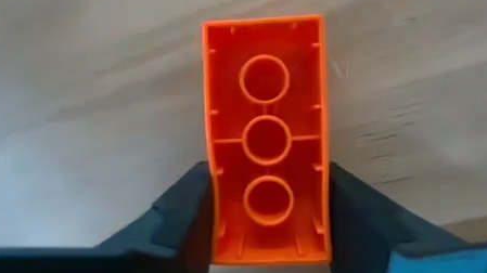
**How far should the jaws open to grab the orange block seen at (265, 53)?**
3 centimetres

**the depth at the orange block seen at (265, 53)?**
10 centimetres

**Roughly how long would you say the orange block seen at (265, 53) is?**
6 centimetres

